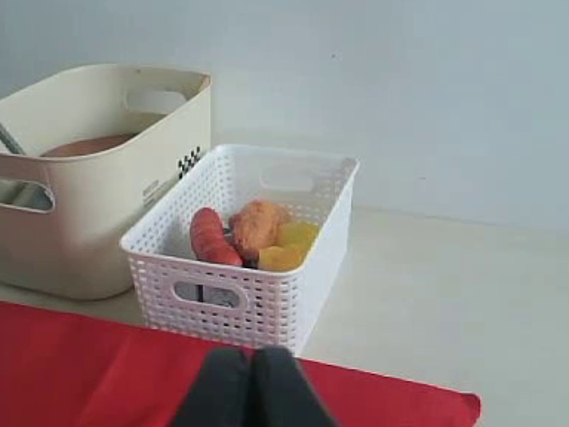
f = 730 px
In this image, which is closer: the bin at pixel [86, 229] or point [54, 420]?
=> point [54, 420]
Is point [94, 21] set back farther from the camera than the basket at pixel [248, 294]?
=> yes
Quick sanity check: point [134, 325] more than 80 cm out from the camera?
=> no
